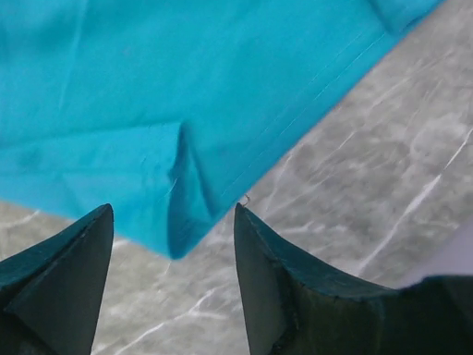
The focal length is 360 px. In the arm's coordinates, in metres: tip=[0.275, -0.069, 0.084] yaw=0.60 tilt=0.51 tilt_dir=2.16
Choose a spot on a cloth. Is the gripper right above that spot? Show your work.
Cloth: pixel (65, 82)
Where the gripper would land: (175, 163)
Error right in the image ≈ -0.063 m
Error up in the image ≈ 0.043 m
Image right, in the arm's axes = (cos(yaw), sin(yaw)) = (cos(0.60), sin(0.60)) = (0.825, 0.565)
Image up, in the arm's axes = (-sin(yaw), cos(yaw)) = (-0.565, 0.825)
Move = error right × image right + error up × image up = -0.063 × (0.825, 0.565) + 0.043 × (-0.565, 0.825) = (-0.076, 0.000) m
Goal = tip + move = (0.275, -0.069) + (-0.076, 0.000) = (0.199, -0.069) m
Length of the move = √((-0.076)² + 0.000²) = 0.076 m
Lined up (within 0.02 m)? 0.076 ≥ 0.02, so no
